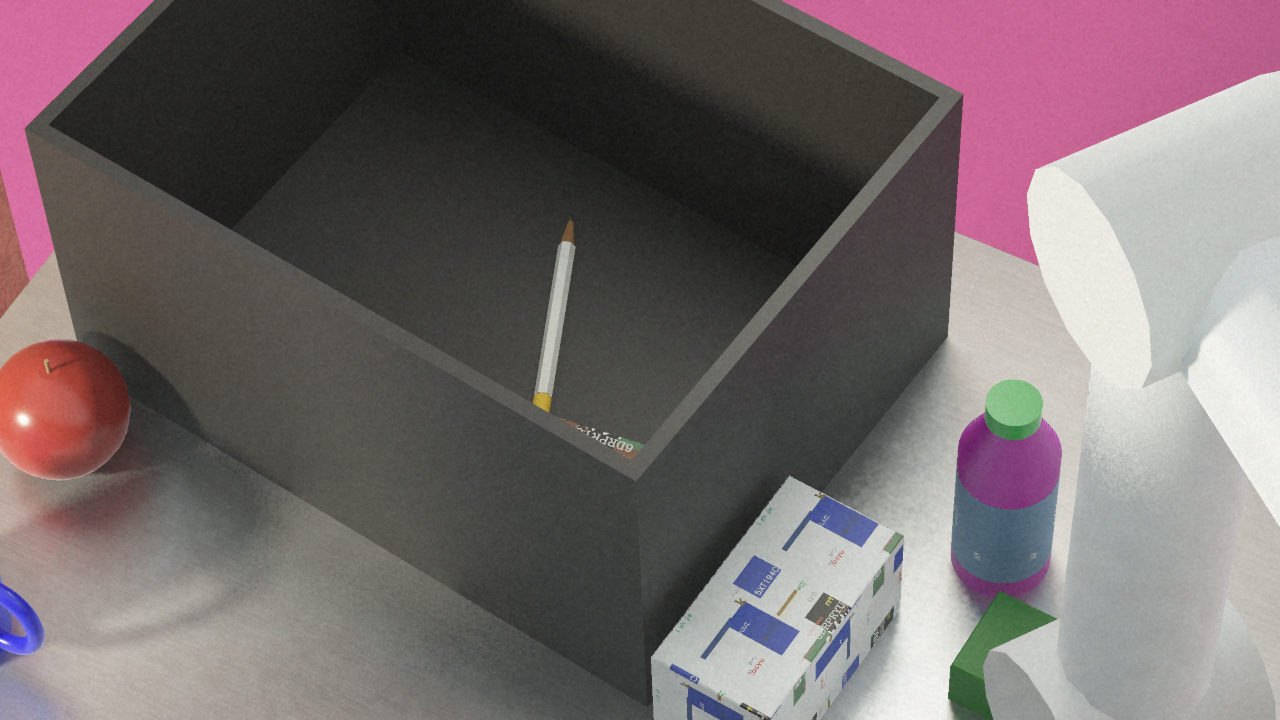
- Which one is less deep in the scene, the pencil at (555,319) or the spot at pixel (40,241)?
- Looks like the pencil at (555,319).
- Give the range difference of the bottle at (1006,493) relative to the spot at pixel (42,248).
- Approximately -101 cm.
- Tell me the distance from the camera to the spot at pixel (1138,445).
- Roughly 163 cm from the viewpoint.
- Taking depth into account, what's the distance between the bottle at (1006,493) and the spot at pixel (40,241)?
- That's roughly 123 cm.
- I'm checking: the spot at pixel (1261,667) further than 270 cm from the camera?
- no
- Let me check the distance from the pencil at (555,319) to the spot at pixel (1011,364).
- Best guess: 26 cm.
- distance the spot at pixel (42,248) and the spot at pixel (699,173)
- 95 cm or so.
